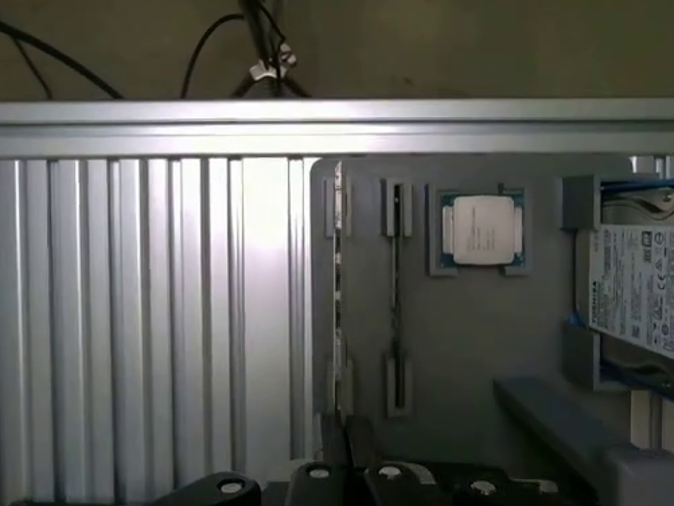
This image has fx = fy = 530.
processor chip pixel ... (x=483, y=230)
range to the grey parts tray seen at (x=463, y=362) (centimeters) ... 35
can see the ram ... Yes
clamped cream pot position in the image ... Clamped cream pot not visible
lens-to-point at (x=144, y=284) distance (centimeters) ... 34
